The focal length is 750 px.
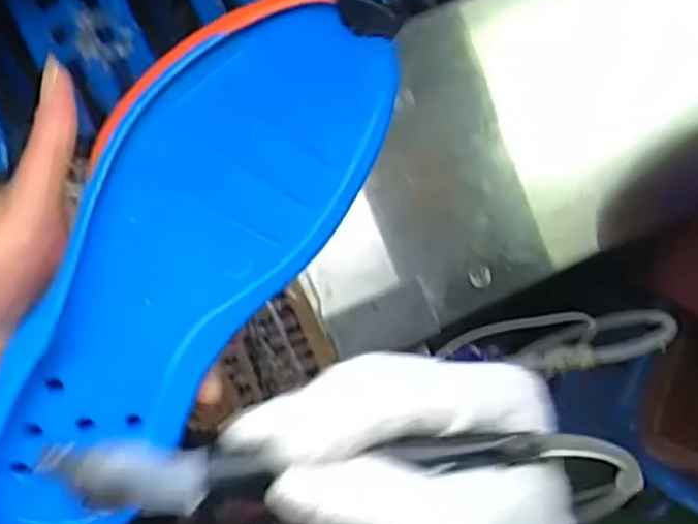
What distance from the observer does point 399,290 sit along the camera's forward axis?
623 millimetres

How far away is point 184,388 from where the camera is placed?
0.957ft

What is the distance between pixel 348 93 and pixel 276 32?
36 millimetres

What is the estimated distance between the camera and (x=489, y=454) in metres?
0.256

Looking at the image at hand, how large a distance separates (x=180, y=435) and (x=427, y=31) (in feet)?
1.497

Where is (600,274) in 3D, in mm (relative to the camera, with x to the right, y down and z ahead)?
(310, 19, 989)

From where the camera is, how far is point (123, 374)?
0.969ft

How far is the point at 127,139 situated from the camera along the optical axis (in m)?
0.281

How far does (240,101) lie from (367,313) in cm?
34.7

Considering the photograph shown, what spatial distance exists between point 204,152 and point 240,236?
0.115 feet

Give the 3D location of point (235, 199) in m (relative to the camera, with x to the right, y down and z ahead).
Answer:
(-0.045, -0.024, 0.300)

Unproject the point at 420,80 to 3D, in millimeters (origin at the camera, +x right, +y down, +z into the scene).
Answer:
(56, -147, 652)

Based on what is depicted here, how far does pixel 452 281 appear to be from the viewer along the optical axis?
632 millimetres

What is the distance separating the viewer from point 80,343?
0.289 m

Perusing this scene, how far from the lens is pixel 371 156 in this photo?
30.4 centimetres

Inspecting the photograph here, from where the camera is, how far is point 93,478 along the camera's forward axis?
9.29 inches

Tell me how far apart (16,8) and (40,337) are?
44.2 cm

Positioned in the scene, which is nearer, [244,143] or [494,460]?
[494,460]

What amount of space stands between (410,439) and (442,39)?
0.458 meters

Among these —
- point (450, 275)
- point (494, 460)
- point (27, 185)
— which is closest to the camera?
point (494, 460)

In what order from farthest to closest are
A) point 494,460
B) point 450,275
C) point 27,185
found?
point 450,275 → point 27,185 → point 494,460

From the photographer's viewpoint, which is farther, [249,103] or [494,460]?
[249,103]
